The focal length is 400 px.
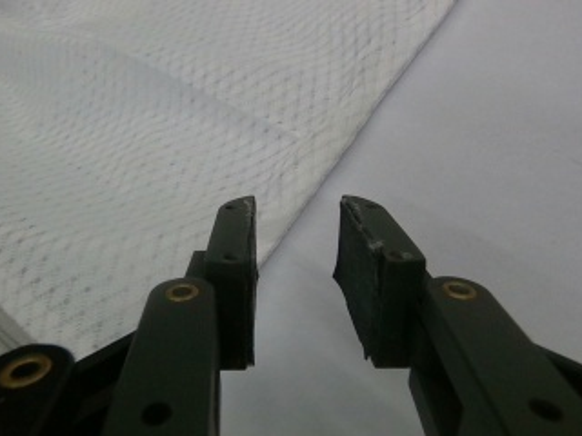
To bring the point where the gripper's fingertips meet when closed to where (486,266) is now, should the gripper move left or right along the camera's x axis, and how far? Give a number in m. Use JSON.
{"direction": "right", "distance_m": 0.059}

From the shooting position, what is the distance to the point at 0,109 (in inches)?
8.31

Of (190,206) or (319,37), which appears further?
(319,37)

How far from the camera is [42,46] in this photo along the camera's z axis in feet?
0.726

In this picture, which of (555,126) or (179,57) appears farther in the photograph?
(179,57)

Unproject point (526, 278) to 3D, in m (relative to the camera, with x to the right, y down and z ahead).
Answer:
(0.074, 0.019, 0.127)

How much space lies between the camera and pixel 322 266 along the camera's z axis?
0.458 feet

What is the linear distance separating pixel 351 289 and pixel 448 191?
0.071 metres

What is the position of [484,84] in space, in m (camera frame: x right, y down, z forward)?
(0.079, -0.055, 0.164)

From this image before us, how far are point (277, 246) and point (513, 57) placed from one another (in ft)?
0.416

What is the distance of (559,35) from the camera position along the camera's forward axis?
16.9 cm

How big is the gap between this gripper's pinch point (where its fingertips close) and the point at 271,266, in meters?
0.033

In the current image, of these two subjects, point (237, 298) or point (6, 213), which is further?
point (6, 213)

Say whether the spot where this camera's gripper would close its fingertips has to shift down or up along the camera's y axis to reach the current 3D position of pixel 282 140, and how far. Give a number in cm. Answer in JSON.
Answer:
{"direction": "up", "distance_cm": 4.1}

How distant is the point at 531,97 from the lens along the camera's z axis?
0.516 feet

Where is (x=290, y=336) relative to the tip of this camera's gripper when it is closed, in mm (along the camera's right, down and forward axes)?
(-5, 31, 17)

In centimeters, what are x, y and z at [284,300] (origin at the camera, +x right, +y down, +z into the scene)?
(-0.2, 2.8, 13.6)

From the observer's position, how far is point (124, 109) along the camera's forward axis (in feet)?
0.632

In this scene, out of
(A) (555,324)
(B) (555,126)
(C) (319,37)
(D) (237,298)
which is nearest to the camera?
(D) (237,298)

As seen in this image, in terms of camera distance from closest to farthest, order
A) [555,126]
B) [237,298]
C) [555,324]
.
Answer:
[237,298], [555,324], [555,126]

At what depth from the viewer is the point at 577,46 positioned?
16.5 centimetres

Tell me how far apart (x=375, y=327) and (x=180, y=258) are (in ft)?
0.278

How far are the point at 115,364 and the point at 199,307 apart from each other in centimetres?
1.7

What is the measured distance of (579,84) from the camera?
0.156 meters

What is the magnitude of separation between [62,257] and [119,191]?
0.116ft

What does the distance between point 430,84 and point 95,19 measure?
0.660ft

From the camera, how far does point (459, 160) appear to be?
0.492ft
